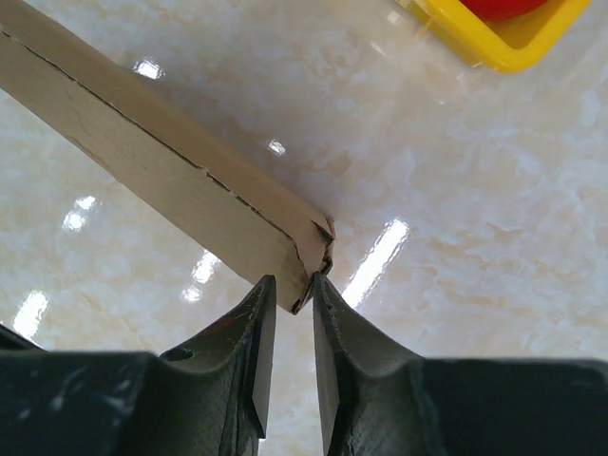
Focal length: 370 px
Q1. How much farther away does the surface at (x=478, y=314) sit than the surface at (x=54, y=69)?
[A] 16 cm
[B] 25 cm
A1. [A] 16 cm

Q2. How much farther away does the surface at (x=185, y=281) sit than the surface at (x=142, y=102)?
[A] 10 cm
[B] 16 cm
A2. [B] 16 cm

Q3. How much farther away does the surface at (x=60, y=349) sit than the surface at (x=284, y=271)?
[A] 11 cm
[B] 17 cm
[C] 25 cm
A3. [B] 17 cm

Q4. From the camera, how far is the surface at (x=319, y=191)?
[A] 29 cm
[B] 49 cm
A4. [A] 29 cm

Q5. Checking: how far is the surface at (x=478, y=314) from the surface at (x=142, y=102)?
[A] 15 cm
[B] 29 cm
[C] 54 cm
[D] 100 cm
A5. [B] 29 cm

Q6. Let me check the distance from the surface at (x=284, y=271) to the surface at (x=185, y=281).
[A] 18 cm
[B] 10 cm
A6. [A] 18 cm

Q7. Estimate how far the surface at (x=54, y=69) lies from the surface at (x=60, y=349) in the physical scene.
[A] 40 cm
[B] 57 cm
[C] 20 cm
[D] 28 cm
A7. [D] 28 cm

